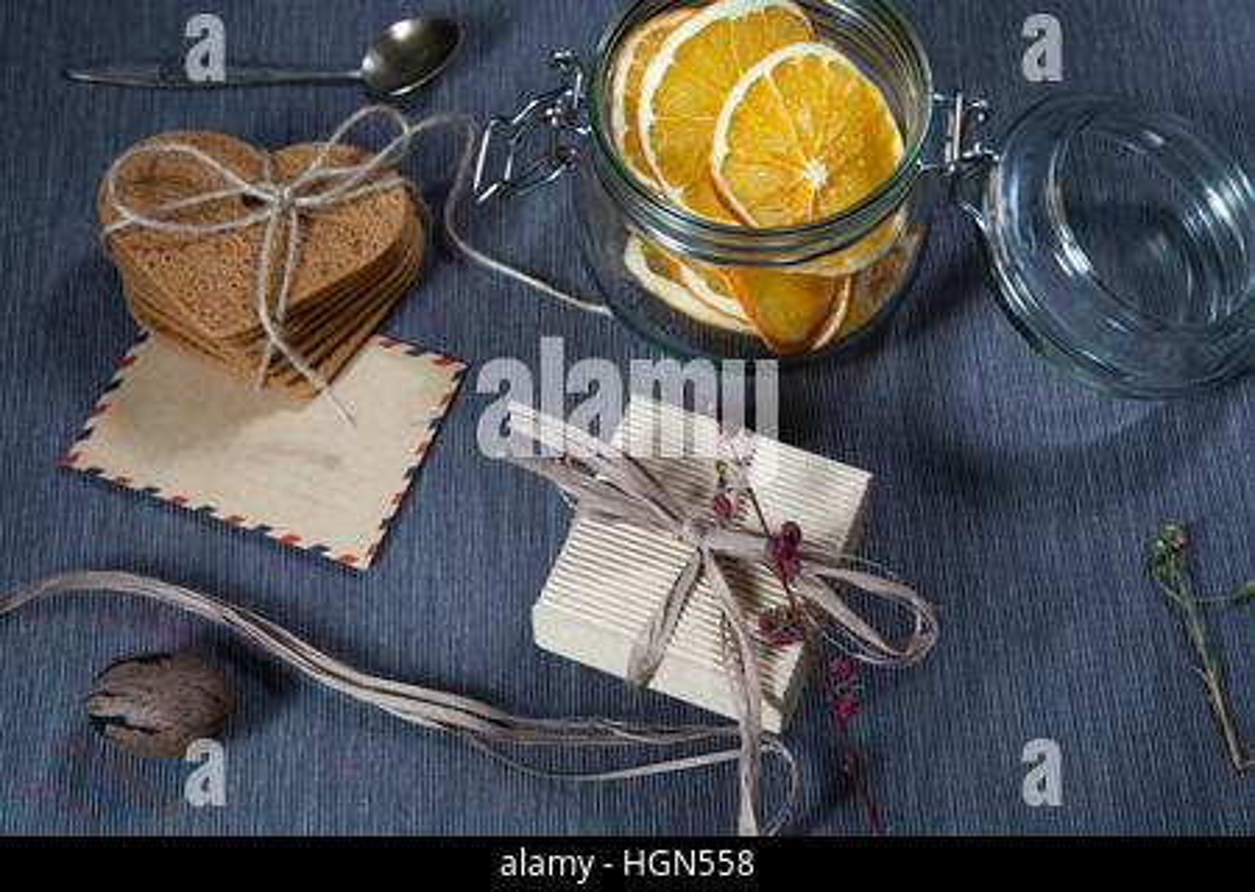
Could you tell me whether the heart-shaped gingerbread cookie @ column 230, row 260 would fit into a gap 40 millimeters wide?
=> no
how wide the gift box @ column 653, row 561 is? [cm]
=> 8 centimeters
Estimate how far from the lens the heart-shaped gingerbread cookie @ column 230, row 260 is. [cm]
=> 57 centimeters
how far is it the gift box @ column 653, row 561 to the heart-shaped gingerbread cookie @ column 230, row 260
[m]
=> 0.15 meters
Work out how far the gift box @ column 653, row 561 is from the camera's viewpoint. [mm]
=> 537 millimeters
